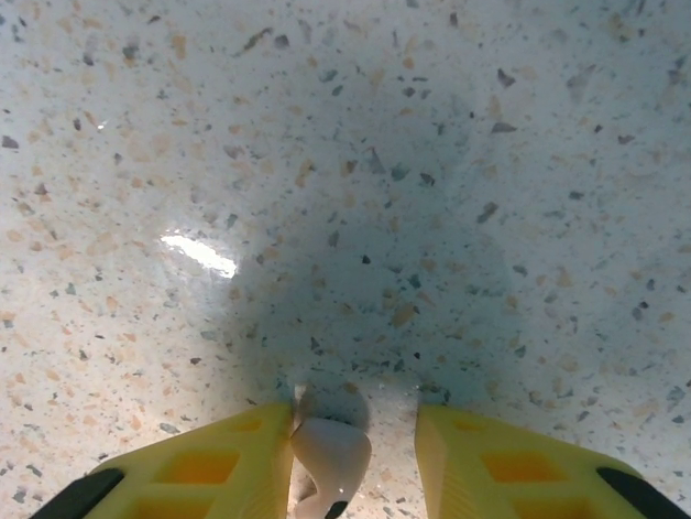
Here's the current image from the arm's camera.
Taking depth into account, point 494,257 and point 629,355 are 34 millimeters apart.
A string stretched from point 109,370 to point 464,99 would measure 88 millimeters.
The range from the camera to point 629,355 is 82 millimeters.
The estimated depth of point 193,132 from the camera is 74 millimeters.
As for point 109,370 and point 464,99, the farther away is point 109,370.
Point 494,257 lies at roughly 78 millimeters from the camera.
